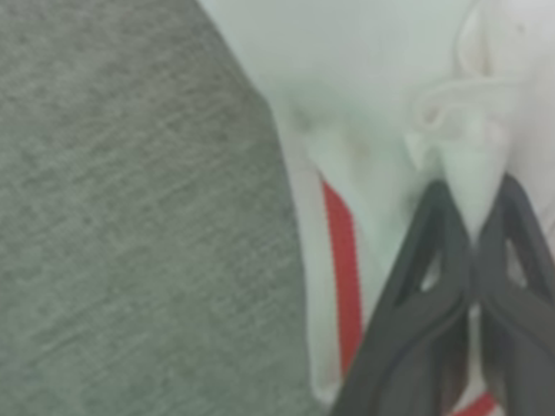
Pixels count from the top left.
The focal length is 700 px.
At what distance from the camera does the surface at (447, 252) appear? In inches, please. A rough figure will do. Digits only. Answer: 3
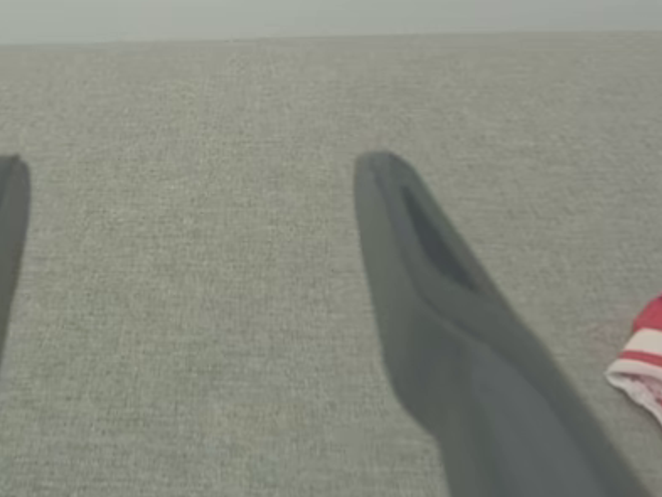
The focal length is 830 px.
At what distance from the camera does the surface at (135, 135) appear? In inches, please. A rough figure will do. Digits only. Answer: 15
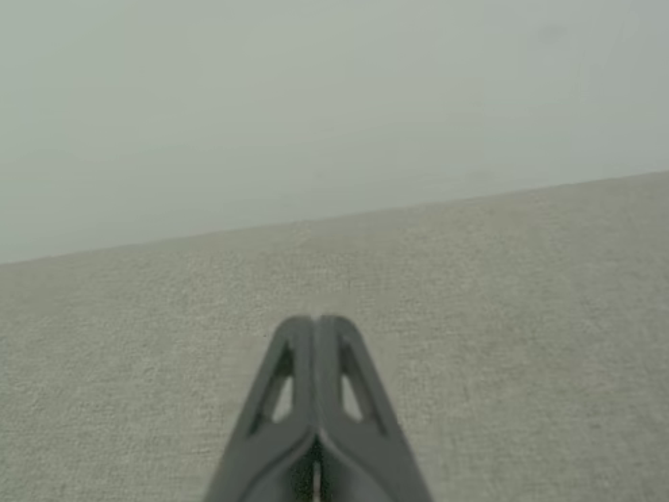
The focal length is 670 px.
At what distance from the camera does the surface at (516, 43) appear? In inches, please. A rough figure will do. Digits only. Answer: 25
